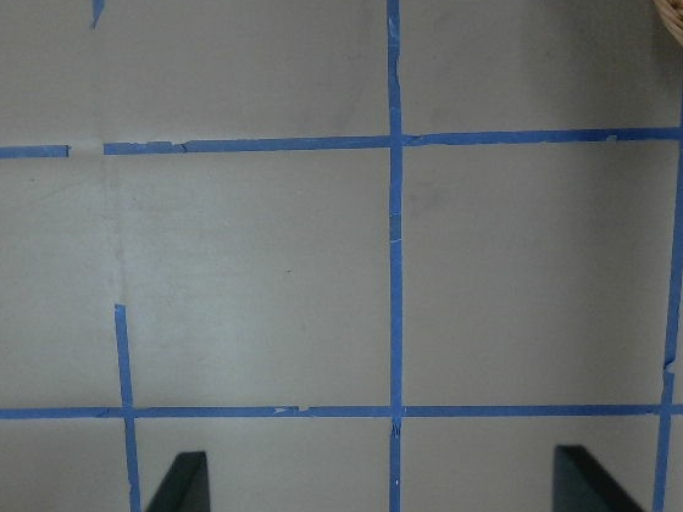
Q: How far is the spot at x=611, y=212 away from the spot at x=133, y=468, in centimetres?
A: It's about 48.4 centimetres.
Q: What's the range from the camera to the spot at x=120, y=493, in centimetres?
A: Roughly 53.2 centimetres.
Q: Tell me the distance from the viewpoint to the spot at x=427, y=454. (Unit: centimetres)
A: Approximately 51.5 centimetres.
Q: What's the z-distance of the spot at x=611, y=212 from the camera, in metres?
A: Estimated at 0.476 metres.
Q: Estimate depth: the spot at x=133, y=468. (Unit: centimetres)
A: 52.7 centimetres.
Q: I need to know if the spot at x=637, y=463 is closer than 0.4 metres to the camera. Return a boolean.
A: false
